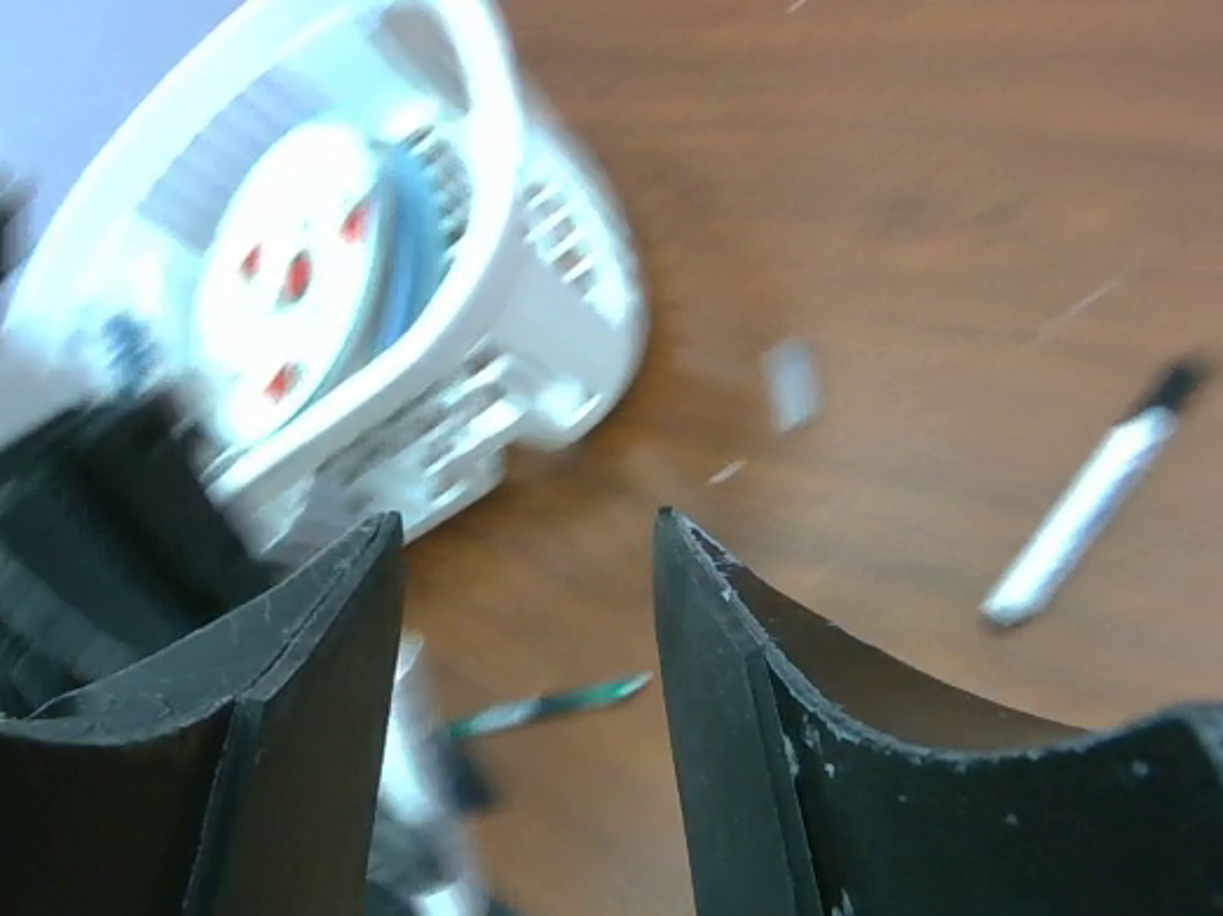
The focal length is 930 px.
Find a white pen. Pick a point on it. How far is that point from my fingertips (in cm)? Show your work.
Where the fingertips would meet: at (522, 533), depth ≈ 14.9 cm
White pen: at (1130, 448), depth ≈ 34.5 cm
Ahead = object depth - fingertip depth = 34.5 - 14.9 = 19.6 cm
Right of the fingertips ≈ 22.8 cm
Down from the fingertips ≈ -0.8 cm
Straight-line distance = sqrt(ahead^2 + right^2 + down^2) = sqrt(19.6^2 + 22.8^2 + (-0.8)^2) = 30.1 cm
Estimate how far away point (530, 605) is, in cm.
48.4
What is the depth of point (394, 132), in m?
0.60
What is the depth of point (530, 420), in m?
0.45
